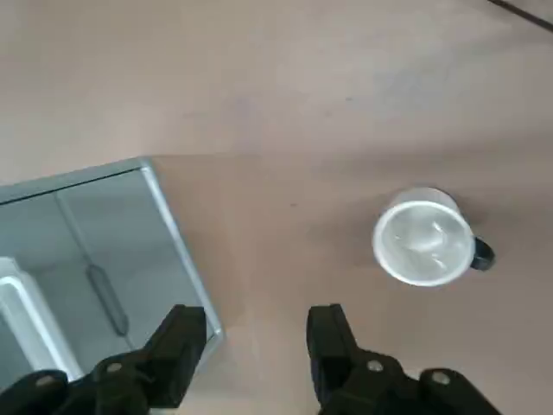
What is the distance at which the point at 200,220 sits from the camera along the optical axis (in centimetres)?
55.2

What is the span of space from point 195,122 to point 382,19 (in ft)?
0.94

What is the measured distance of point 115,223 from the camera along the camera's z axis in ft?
1.57

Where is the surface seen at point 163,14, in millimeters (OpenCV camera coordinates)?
(-164, -279, 469)

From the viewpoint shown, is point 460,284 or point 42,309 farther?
point 460,284

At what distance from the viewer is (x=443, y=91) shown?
0.37m

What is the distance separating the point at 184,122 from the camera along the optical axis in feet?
1.67

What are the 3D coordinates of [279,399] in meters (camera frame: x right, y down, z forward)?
(0.001, 0.344, 0.608)

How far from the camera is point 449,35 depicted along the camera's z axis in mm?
354

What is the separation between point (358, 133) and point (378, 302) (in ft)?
0.78

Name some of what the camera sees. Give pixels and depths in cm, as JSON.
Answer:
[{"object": "cup", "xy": [423, 242], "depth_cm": 42.6}]

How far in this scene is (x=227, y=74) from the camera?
46.1 cm

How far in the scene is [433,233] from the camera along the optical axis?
41.8cm

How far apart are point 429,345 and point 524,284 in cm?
14.9

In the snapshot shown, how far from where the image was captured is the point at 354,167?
43.3 cm

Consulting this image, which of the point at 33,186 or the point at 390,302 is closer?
the point at 33,186

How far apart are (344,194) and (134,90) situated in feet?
1.21

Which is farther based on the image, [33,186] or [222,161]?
[222,161]
